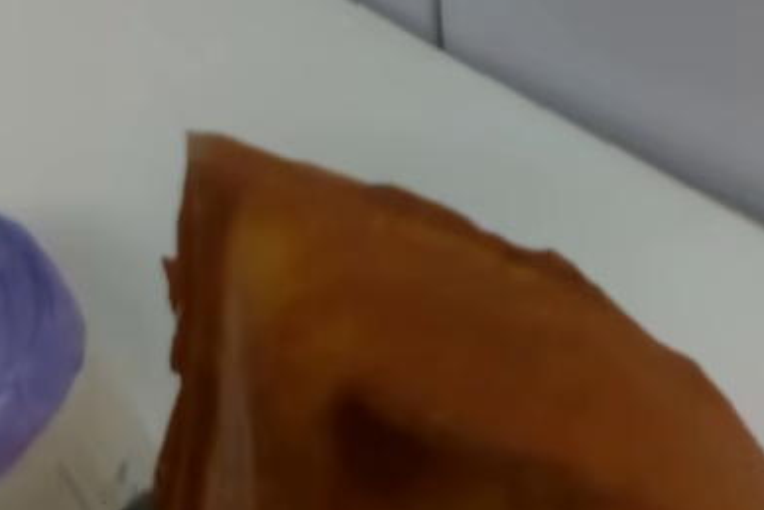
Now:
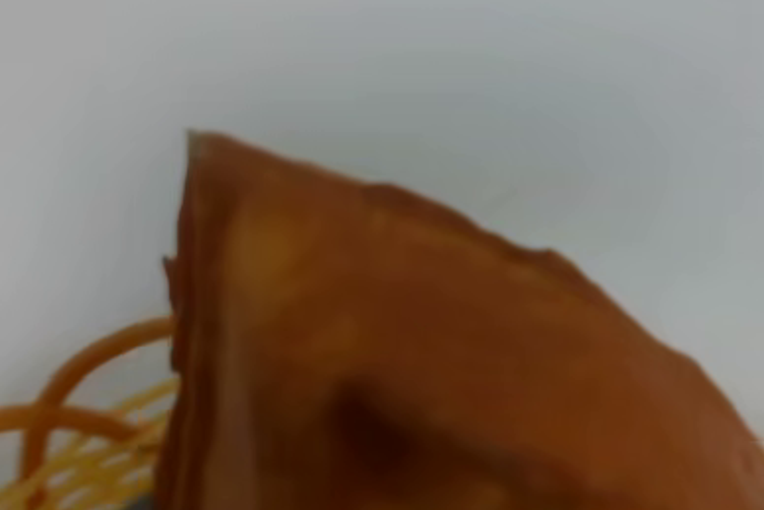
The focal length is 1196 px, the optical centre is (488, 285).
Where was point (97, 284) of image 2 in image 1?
hidden
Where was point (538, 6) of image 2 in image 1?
[658, 318]
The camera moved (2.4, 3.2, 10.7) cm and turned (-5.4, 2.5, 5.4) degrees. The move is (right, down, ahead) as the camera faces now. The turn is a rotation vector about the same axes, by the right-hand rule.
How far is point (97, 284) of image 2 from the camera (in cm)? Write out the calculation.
In image 1: hidden, so can't triangulate
Depth ≈ 23.1 cm
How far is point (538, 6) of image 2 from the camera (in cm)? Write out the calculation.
In image 1: (658, 318)
Lens distortion: small
With the camera's turn undone = (658, 318) rotated by (5.4, -2.5, -5.4) degrees = (602, 192)
Parallax in y = 192 − 6 = 186 px
Pixels from centre = 192 − 285 = -93 px
Depth = (focal length × move down − pixels from centre × move ahead) ÷ parallax = (1196 × 3.2 − (-93) × 10.7) ÷ 186 = (3827.2 − (-995.1)) ÷ 186 = 4822.3 ÷ 186 = 25.9 cm
